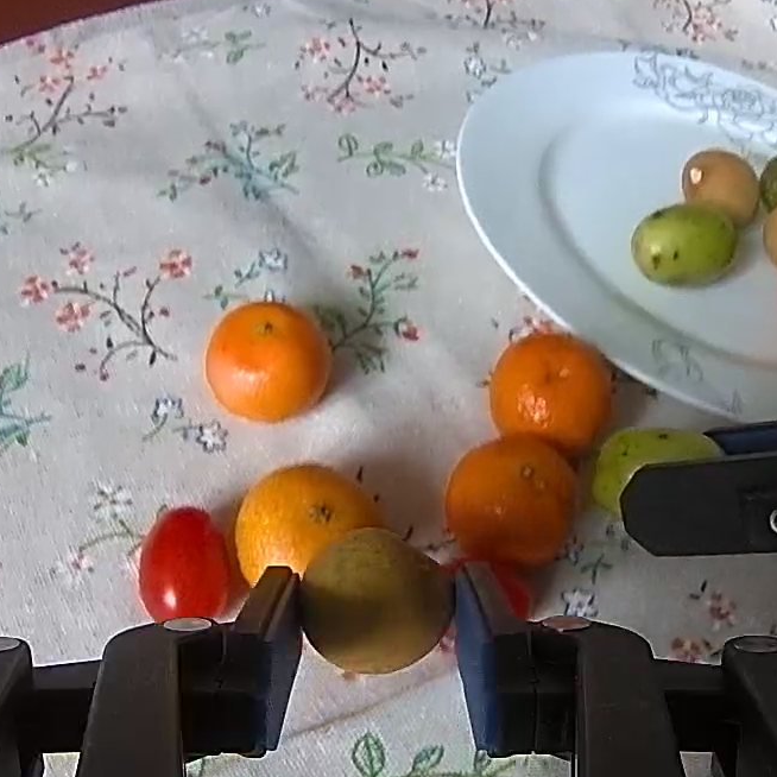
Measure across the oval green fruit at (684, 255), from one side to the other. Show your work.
True size ≈ 2.6 cm
Edge pixels: (684, 204), (684, 285)
Apparent size = 285 − 204 = 81 px
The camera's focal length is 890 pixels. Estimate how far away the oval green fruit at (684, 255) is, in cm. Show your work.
Depth = focal length × true size ÷ apparent size = 890 × 2.6 ÷ 81 = 28.6 cm
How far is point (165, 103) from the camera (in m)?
0.324
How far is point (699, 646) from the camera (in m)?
0.202
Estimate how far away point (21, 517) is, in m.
0.211
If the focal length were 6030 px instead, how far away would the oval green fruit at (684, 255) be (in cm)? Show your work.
Depth = focal length × true size ÷ apparent size = 6030 × 2.6 ÷ 81 = 193.6 cm
